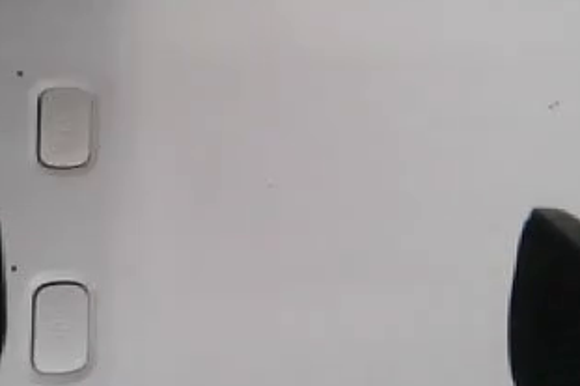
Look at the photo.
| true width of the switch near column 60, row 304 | 0.5 inches |
